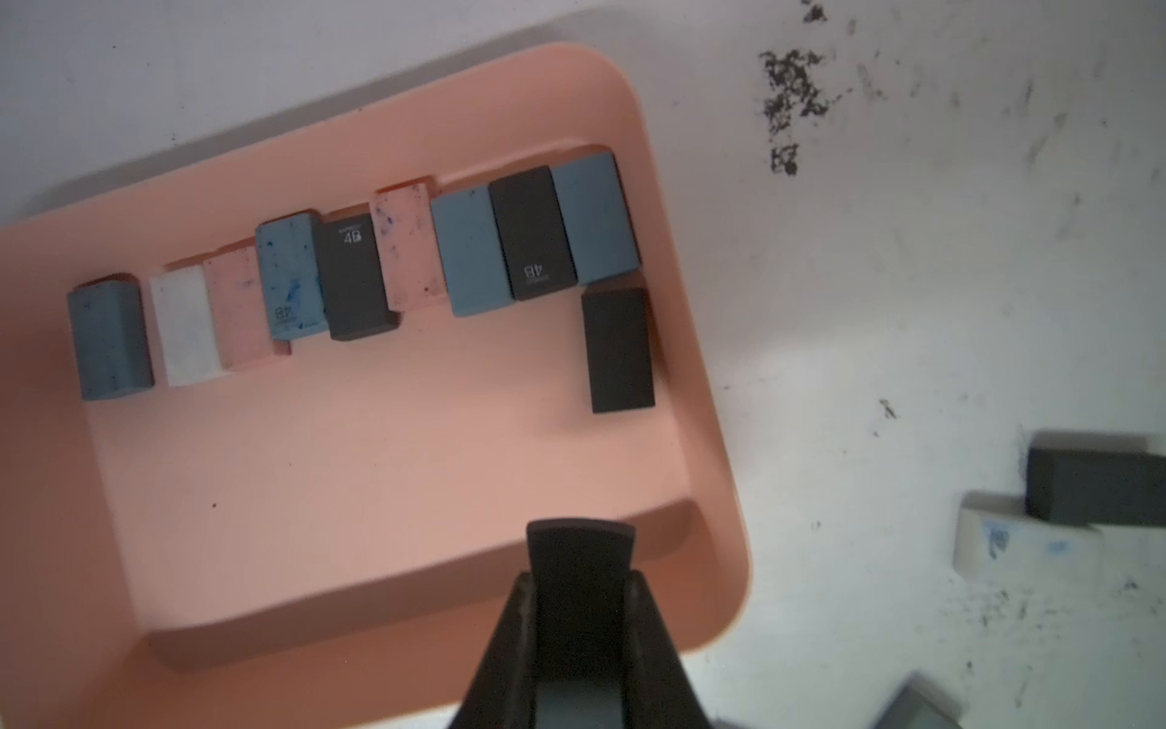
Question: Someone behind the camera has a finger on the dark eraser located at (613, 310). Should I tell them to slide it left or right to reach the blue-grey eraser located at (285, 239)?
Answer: left

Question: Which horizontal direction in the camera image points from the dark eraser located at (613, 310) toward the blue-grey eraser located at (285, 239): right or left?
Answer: left

